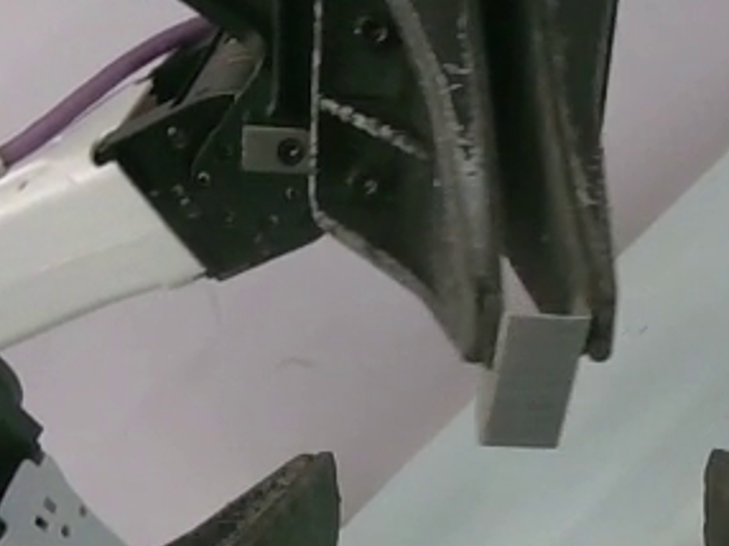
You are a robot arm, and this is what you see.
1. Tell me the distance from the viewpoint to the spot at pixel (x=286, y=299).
Approximately 84.1 cm.
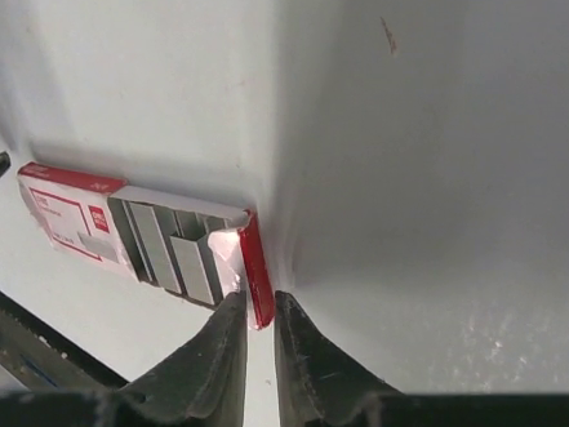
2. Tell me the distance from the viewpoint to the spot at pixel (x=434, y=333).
Approximately 12.6 cm.
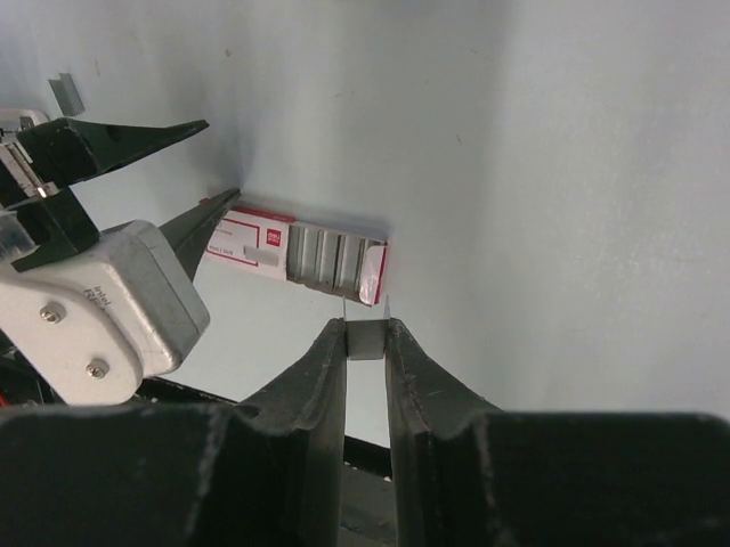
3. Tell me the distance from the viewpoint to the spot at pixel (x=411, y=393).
Approximately 8.4 cm.
